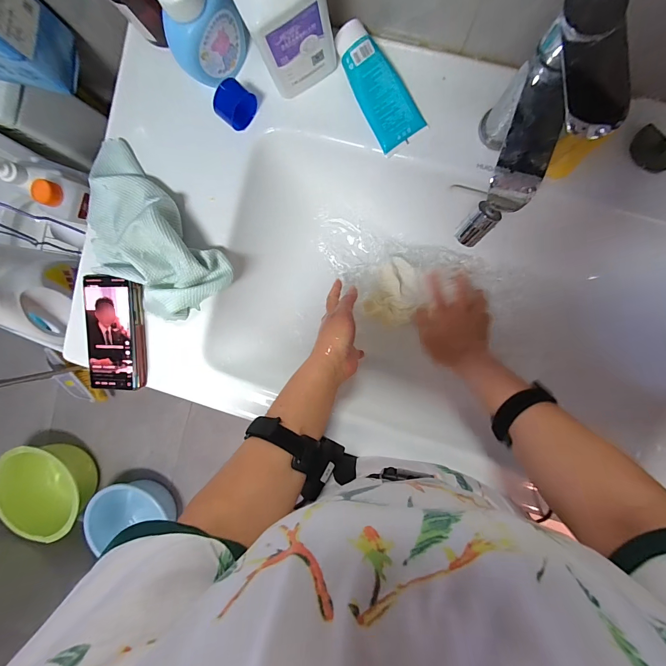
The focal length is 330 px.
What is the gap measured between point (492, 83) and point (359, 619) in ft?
1.673

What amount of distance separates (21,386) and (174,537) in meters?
1.818

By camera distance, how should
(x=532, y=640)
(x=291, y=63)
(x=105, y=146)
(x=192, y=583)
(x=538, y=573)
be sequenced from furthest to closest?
(x=105, y=146) > (x=291, y=63) > (x=192, y=583) > (x=538, y=573) > (x=532, y=640)

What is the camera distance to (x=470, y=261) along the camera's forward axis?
20.54 inches

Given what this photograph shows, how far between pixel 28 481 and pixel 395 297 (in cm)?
165.8

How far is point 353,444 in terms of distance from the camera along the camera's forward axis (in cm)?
44.7

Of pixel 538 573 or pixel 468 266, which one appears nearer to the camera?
pixel 538 573

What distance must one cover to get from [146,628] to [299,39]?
0.490 meters

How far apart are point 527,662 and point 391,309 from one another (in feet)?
1.436

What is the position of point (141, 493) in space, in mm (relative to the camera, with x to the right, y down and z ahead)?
(-811, 679, 1389)

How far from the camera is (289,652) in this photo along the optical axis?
12.9cm

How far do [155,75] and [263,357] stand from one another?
1.359 ft

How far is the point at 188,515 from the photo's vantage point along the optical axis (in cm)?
28.4

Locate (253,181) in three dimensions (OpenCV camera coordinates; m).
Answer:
(-0.110, -0.211, 0.456)

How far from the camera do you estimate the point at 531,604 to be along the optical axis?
0.473 ft

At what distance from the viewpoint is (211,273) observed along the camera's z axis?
44.4cm

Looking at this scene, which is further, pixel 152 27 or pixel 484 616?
pixel 152 27

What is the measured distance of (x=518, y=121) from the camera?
0.275m

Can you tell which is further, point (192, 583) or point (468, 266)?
point (468, 266)

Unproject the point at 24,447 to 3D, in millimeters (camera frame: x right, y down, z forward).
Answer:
(-1222, 454, 1298)

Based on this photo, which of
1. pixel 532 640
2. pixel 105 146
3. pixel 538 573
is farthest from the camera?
pixel 105 146

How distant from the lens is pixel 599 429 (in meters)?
0.400

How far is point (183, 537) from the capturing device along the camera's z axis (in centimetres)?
24.5
